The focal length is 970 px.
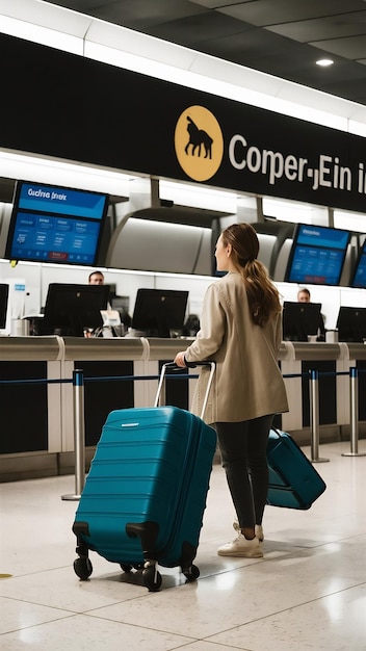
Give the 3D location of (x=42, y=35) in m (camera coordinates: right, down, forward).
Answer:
(-1.34, -2.75, 9.19)

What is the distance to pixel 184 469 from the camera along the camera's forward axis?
376 cm

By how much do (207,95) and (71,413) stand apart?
13.7 feet

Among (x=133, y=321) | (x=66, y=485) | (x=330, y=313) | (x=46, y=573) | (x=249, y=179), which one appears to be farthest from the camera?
(x=330, y=313)

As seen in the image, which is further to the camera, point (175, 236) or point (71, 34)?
point (175, 236)

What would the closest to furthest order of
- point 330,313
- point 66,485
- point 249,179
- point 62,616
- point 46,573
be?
point 62,616 < point 46,573 < point 66,485 < point 249,179 < point 330,313

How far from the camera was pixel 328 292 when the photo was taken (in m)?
14.1

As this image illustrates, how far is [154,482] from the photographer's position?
3639 mm

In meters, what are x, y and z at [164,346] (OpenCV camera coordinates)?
(-0.16, 0.18, 8.27)

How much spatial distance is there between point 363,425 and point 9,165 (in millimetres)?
4772

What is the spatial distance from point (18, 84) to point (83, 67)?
2.63 feet

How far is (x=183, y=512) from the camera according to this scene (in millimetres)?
3732

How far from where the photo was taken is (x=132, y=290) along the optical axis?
12094mm

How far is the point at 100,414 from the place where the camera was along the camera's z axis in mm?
7836

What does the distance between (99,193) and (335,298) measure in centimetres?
563

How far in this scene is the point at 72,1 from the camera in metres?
8.43

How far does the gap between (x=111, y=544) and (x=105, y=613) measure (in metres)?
0.39

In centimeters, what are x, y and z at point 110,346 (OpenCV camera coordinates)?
(-59, 17, 784)

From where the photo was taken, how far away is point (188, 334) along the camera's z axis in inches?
474

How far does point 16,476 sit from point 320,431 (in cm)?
372

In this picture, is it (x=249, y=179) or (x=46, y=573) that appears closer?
(x=46, y=573)

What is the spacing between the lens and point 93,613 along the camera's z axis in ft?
11.0

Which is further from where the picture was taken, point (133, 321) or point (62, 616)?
point (133, 321)
